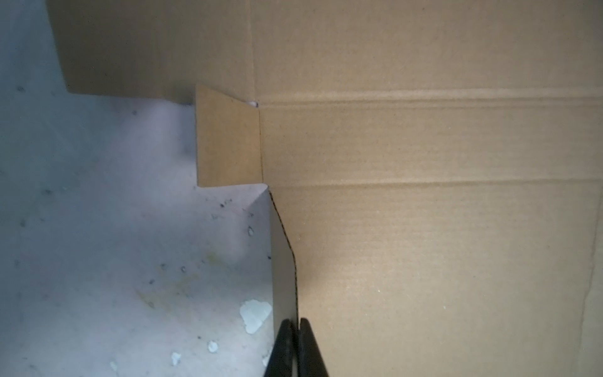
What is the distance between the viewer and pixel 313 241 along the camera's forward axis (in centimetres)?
12.0

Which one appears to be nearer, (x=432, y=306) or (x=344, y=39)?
(x=344, y=39)

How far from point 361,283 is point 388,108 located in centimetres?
9.2

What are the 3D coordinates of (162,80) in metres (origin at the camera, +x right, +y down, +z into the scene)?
(-0.066, -0.060, 0.107)

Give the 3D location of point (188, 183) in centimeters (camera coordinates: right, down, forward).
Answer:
(-5.7, -1.2, 11.5)

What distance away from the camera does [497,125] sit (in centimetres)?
11.4

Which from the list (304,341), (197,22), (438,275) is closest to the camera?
(304,341)

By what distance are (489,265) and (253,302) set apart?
0.462 ft

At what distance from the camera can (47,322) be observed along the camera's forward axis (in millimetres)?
123

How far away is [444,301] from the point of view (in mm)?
126

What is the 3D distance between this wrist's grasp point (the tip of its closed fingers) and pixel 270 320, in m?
0.037

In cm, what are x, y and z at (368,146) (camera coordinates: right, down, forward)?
(4.0, -3.0, 11.4)

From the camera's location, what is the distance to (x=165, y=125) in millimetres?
110

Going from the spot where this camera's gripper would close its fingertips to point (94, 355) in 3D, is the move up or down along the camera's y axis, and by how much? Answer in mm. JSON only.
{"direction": "down", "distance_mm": 33}

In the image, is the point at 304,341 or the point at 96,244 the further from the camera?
the point at 96,244

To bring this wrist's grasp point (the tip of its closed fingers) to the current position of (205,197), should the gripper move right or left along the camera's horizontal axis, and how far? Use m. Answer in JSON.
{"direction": "left", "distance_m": 0.047}

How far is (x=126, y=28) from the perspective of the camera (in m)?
0.104

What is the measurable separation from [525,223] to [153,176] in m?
0.211

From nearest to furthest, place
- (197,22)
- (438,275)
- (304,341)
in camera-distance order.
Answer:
(304,341) → (197,22) → (438,275)

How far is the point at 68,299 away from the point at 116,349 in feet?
0.126

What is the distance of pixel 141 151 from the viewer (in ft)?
0.367

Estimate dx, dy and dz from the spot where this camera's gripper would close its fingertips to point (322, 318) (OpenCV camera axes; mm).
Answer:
(18, 12, 32)

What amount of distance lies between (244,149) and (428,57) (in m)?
0.104

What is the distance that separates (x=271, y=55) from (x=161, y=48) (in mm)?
54

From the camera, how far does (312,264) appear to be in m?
0.122

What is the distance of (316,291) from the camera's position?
0.124 meters

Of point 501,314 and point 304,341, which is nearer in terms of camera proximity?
point 304,341
